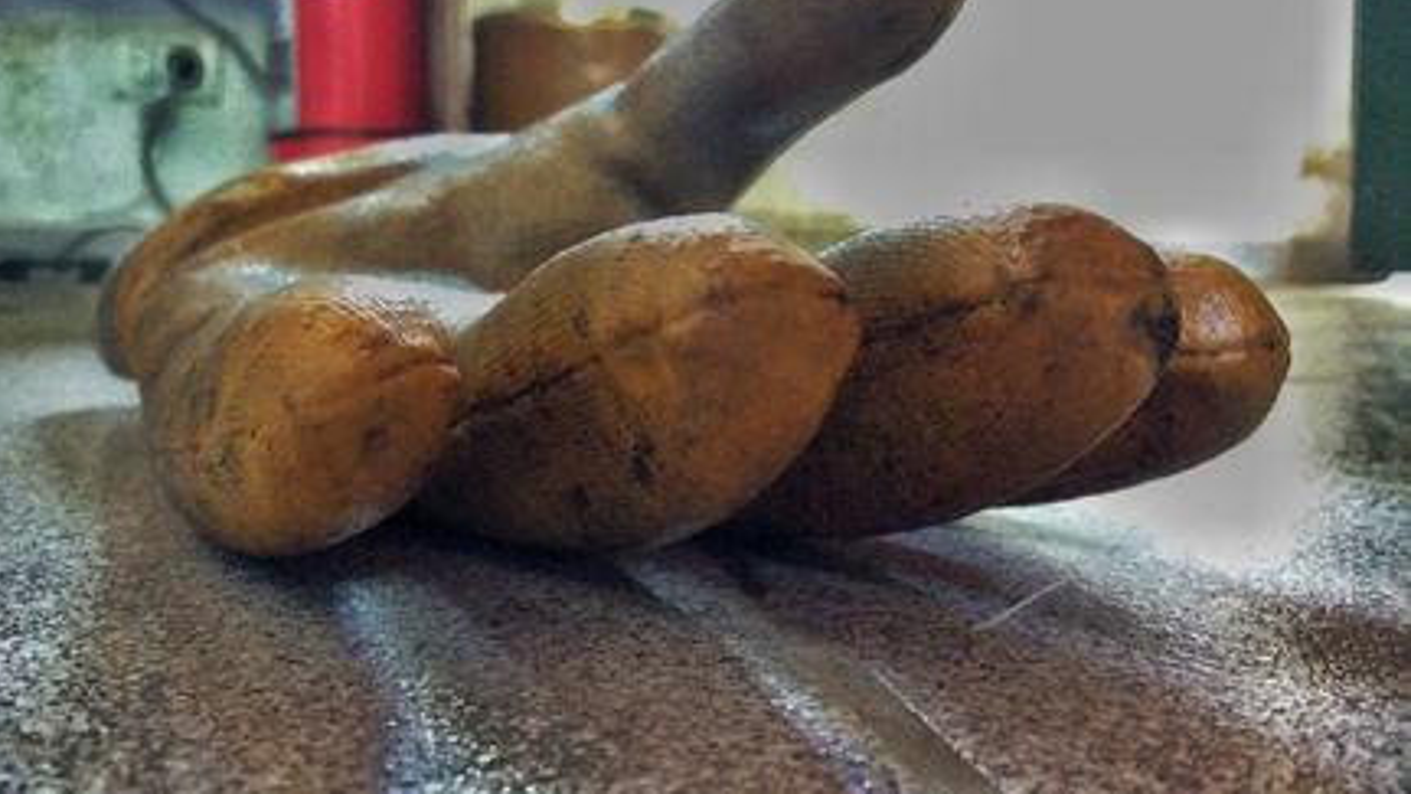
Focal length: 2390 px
how far past the point at (315, 220) is the point at (1079, 27), depth-wise

1.26 m more distance.

From where this photo was taken, how far away is the brown container?

Looks like 2.88 m.

Seen from the camera, which is farther off, the red cylinder or the point at (667, 446)?

The farther one is the red cylinder.

If I'm looking through this camera, how far away is the point at (429, 181)?

Close to 1.78 m.

The point at (1079, 27) to the brown container seen at (550, 63), how far?

~0.68 m

